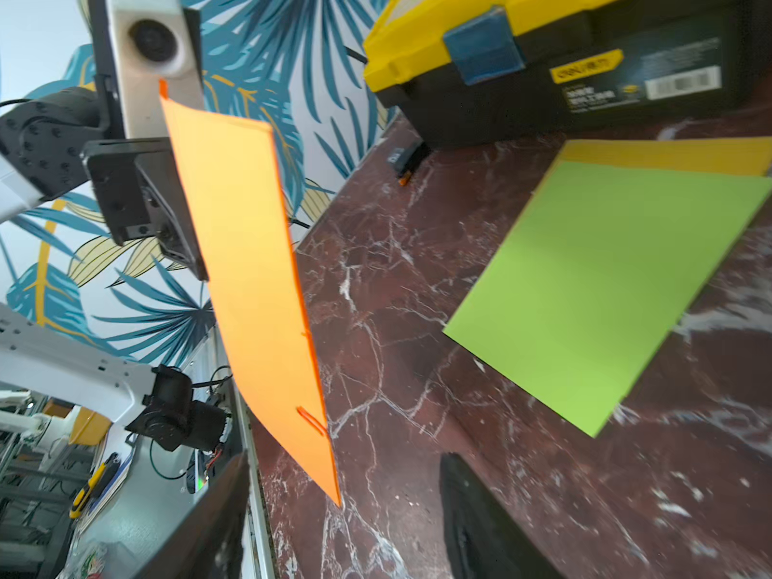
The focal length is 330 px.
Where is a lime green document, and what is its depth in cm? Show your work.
Pixel: (604, 290)
Edges: (517, 383), (668, 170)
Span in pixels = sqrt((668 - 517)**2 + (383 - 170)**2) = 261 px
True span ~ 20.9 cm
Depth = focal length * true span / span in pixels = 330 * 20.9 / 261 = 26.4 cm
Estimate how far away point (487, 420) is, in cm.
28.0
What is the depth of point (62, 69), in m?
0.515
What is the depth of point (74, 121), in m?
0.239
